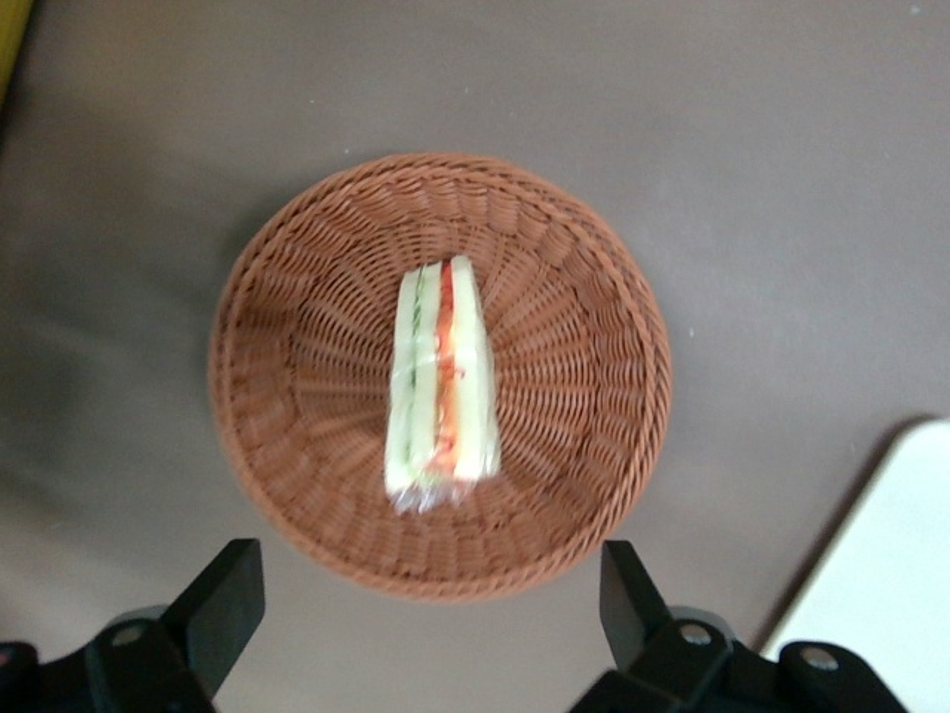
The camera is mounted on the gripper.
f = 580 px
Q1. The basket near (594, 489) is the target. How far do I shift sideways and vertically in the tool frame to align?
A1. Right: 91 millimeters, down: 68 millimeters

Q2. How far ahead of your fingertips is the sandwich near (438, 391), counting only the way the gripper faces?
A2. Roughly 157 millimeters

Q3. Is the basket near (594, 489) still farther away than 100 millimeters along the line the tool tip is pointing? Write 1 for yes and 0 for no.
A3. 1

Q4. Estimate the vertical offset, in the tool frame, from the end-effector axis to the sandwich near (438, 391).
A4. Up: 12 millimeters

